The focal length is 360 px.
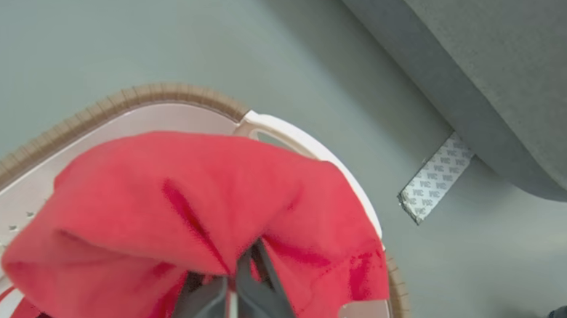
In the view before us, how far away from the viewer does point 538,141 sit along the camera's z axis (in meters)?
0.34

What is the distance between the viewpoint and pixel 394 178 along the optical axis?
414 millimetres

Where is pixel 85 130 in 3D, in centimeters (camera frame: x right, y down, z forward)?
(-10.7, -1.6, 17.8)

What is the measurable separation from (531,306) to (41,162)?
20.11 inches

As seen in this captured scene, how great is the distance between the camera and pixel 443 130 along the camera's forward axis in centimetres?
45.9

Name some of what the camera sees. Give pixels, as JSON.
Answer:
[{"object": "clothing", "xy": [194, 194]}]

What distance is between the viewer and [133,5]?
35.2 centimetres

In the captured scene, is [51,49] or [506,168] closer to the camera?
[51,49]

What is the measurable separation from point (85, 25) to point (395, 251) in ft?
1.27

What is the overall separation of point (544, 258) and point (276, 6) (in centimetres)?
43.0

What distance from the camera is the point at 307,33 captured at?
42.4cm

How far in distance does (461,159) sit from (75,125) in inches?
16.72

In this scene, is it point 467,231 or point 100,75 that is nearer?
point 100,75

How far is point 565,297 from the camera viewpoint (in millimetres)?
454

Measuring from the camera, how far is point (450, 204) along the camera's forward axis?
1.417 ft

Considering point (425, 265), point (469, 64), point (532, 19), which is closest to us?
point (532, 19)

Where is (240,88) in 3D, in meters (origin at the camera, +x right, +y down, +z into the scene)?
(-0.045, -0.073, 0.371)

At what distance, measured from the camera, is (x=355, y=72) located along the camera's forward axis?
434 mm
